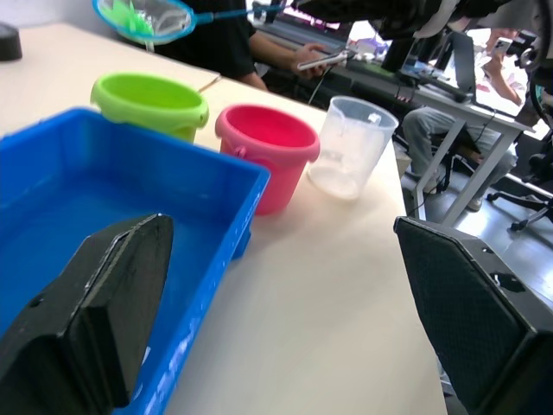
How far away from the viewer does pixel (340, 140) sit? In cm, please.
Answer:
41.9 centimetres
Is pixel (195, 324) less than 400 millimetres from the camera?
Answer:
yes
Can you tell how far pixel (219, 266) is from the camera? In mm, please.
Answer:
205 millimetres
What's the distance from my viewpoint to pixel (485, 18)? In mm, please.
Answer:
298 millimetres
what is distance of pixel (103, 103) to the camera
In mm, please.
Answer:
297 millimetres
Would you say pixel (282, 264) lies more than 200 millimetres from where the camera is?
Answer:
yes
